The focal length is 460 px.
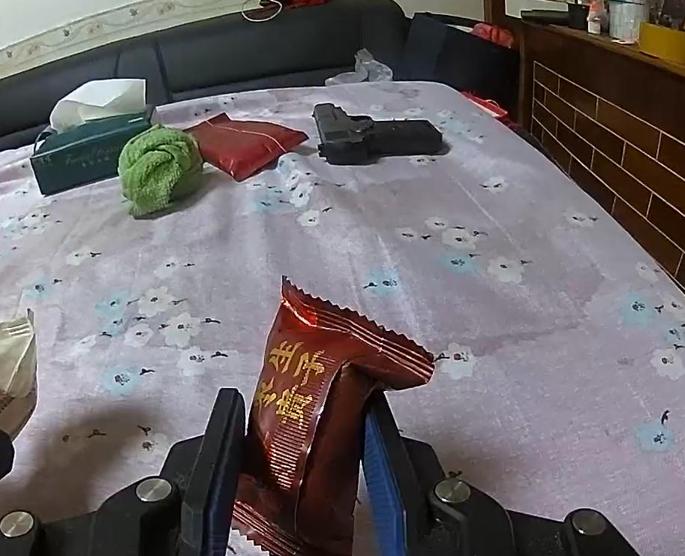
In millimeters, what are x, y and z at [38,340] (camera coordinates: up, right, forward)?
(-38, -182, 233)

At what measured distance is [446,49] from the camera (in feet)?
3.66

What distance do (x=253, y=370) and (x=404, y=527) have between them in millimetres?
150

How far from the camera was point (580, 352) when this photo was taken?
20.3cm

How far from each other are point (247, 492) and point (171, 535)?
3.9 cm

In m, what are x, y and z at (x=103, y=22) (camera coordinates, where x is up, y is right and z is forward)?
(0.987, -0.881, 1.385)

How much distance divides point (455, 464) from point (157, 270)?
21.9cm

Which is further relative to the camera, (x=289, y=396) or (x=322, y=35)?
(x=322, y=35)

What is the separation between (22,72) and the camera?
1.34m

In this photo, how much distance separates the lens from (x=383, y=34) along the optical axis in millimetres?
1314

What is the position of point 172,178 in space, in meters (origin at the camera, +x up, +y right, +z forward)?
(0.080, -0.134, 0.343)

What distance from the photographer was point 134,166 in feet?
1.10

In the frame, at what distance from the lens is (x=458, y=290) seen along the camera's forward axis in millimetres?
251

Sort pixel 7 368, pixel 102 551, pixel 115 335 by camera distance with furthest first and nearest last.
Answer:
pixel 115 335, pixel 7 368, pixel 102 551

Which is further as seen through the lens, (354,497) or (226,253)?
(226,253)

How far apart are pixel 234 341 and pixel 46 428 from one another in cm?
10.7

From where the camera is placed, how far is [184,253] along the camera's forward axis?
0.30 meters

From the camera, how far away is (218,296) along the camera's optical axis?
0.853ft

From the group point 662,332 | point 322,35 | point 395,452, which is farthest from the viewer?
point 322,35

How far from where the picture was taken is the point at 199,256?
0.976 ft

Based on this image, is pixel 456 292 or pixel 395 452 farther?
pixel 456 292

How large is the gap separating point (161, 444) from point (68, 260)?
0.664 feet

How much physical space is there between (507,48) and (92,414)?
1.31 m
